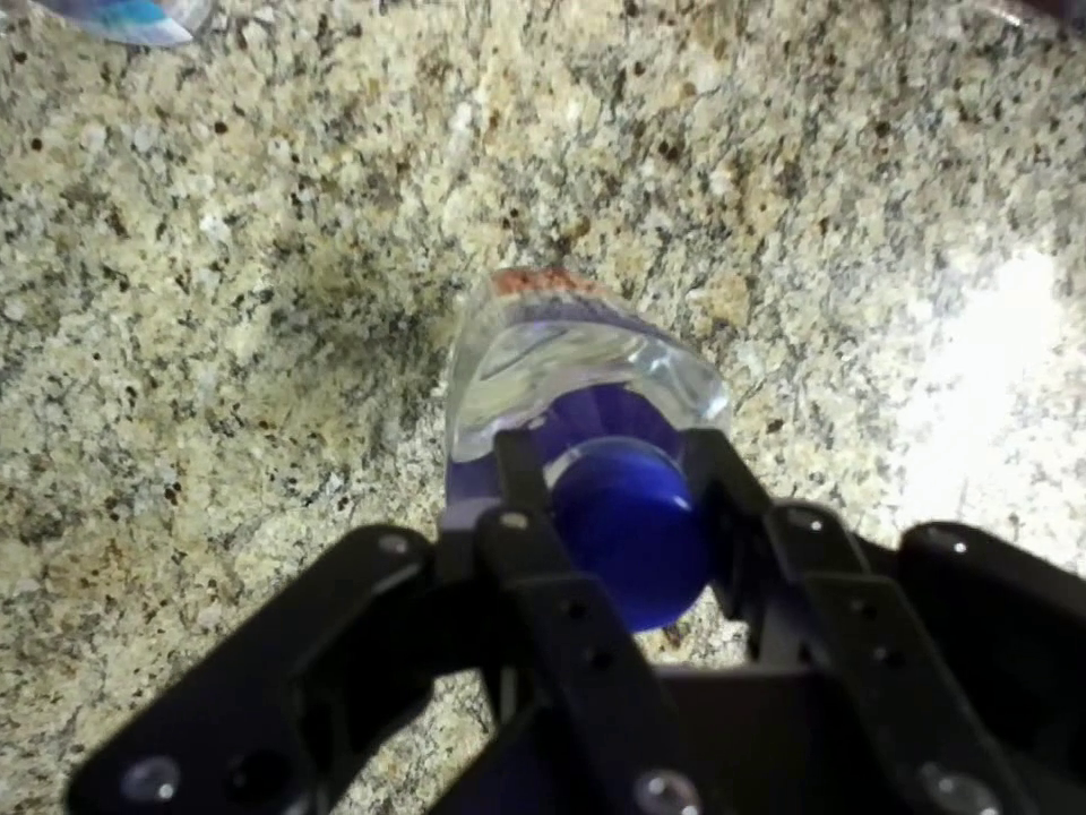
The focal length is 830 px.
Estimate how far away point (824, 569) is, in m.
0.113
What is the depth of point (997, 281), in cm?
37.0
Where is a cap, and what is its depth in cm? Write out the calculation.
Position in the image: (631, 537)
Endpoints: (580, 457), (693, 600)
Size in pixels = √((693 - 580)² + (600 - 457)²) = 182 px
Physical size ≈ 3.3 cm
Depth = focal length · physical size / size in pixels = 830 · 3.3 / 182 = 15.0 cm
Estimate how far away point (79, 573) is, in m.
0.378
